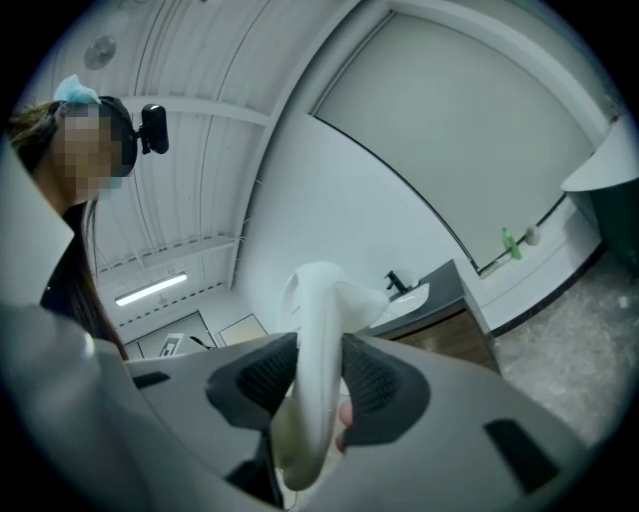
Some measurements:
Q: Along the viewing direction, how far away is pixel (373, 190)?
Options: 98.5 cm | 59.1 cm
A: 98.5 cm
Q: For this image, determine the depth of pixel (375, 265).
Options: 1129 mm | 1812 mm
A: 1129 mm
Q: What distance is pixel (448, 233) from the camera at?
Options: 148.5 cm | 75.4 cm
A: 75.4 cm
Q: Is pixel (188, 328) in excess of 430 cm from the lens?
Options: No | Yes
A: No
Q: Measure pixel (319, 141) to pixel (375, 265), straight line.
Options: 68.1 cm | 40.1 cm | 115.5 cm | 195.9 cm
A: 115.5 cm
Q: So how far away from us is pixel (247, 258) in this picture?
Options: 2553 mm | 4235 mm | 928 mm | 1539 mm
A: 2553 mm
